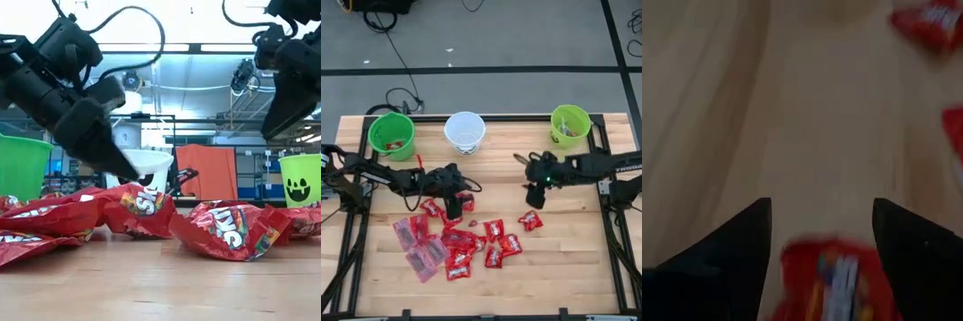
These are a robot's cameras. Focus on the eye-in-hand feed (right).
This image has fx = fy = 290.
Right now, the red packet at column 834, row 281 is 4.3 cm from the gripper tips.
